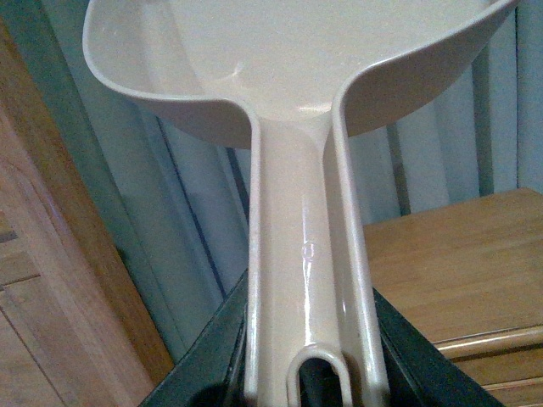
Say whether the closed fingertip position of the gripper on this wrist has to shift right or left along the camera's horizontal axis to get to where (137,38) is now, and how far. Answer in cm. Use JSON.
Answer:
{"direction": "left", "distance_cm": 8.9}

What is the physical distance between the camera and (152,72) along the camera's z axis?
0.20 metres

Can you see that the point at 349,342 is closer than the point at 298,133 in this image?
Yes

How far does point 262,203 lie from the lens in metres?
0.09

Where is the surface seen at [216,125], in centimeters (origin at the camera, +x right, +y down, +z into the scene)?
(-2.0, -3.1, 12.5)

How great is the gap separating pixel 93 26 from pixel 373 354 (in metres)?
0.20

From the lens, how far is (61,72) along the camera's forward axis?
2.274ft

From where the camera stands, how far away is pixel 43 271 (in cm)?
38.1

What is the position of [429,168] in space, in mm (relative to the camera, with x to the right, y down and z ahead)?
(369, -92, 786)

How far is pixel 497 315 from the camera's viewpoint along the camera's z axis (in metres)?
0.47

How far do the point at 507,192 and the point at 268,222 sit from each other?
886mm

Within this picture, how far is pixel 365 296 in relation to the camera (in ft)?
0.23

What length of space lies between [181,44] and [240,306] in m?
0.19

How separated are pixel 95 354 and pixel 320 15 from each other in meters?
0.45

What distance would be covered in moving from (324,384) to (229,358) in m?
0.02

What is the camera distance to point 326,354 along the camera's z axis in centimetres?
7.3

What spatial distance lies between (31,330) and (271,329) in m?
0.47

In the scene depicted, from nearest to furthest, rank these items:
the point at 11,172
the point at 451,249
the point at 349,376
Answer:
1. the point at 349,376
2. the point at 11,172
3. the point at 451,249

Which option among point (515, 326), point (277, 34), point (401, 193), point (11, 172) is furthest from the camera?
point (401, 193)

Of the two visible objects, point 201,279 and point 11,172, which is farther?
point 201,279

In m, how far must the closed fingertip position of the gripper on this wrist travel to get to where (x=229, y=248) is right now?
0.76

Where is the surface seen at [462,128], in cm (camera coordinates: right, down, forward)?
(43.4, -18.0, 76.1)

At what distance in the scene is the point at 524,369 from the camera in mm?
461

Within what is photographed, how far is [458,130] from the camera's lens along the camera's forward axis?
2.502 feet

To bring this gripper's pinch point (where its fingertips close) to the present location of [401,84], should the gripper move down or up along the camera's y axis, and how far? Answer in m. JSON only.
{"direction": "up", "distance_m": 0.061}

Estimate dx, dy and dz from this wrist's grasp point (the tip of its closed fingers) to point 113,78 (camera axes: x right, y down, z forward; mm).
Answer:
(-84, -83, 59)
